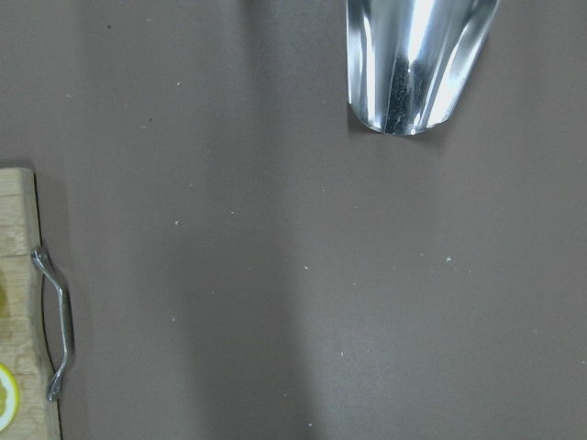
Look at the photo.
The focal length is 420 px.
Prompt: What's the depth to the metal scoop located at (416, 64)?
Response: 11.1 in

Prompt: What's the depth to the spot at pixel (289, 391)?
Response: 12.6 in

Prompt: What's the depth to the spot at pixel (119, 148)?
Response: 12.6 in

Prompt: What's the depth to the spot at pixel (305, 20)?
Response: 12.1 in

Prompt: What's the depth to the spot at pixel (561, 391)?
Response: 12.0 in

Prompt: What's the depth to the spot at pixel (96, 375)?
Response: 13.0 in

